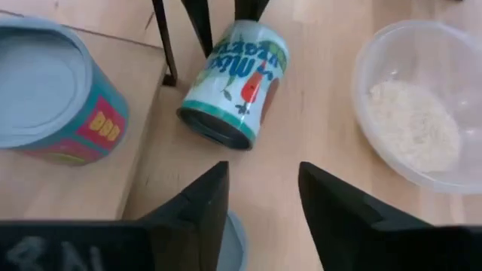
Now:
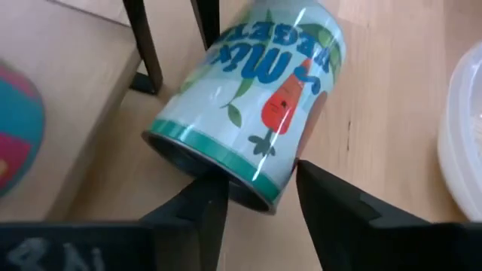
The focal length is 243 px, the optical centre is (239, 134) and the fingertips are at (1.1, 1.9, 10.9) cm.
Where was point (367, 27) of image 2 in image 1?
[315, 24]
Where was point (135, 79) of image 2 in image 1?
[164, 79]
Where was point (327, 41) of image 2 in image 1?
[275, 50]
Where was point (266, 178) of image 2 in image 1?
[246, 125]
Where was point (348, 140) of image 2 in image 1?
[302, 104]
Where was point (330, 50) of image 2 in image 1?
[278, 54]
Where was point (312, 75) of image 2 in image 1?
[267, 70]
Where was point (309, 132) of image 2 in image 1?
[270, 101]
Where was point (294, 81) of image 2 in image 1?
[257, 74]
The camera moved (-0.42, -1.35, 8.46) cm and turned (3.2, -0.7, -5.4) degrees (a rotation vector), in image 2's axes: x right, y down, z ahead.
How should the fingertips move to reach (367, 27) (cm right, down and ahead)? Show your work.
Same point in image 1: (315, 24)
Lens distortion: small
Corrected for the turn = (315, 24) rotated by (-3.2, 0.7, 5.4) degrees = (326, 47)
Shift in x = 326 − 367 = -41 px
Pixels from centre = 326 − 239 = 87 px
Depth = (focal length × move right − pixels from centre × move ahead) ÷ shift = (243 × (-0.42) − 87 × 8.46) ÷ (-41) = (-102.06 − 736.02) ÷ (-41) = -838.08 ÷ (-41) = 20.4 cm
Right of the camera ≈ 10.9 cm
Down from the camera ≈ -9.1 cm
From the fingertips = (right, down, depth) − fingertips = (10.9, -9.1, 20.4) − (1.1, 1.9, 10.9) = (9.8, -11.0, 9.5) cm
Between the fingers? no
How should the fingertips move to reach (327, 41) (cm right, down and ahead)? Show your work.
Same point in image 1: (275, 50)
Lens distortion: small
Corrected for the turn = (275, 50) rotated by (-3.2, 0.7, 5.4) degrees = (284, 69)
Shift in x = 284 − 327 = -43 px
Pixels from centre = 284 − 239 = 45 px
Depth = (focal length × move right − pixels from centre × move ahead) ÷ shift = (243 × (-0.42) − 45 × 8.46) ÷ (-43) = (-102.06 − 380.7) ÷ (-43) = -482.76 ÷ (-43) = 11.2 cm
Right of the camera = (x − centre x) × depth ÷ focal length = (327 − 239) × 11.2 ÷ 243 = 4.1 cm
Down from the camera = (y − centre y) × depth ÷ focal length = (41 − 134) × 11.2 ÷ 243 = -4.3 cm
From the fingertips = (right, down, depth) − fingertips = (4.1, -4.3, 11.2) − (1.1, 1.9, 10.9) = (3.0, -6.2, 0.3) cm
Between the fingers? no
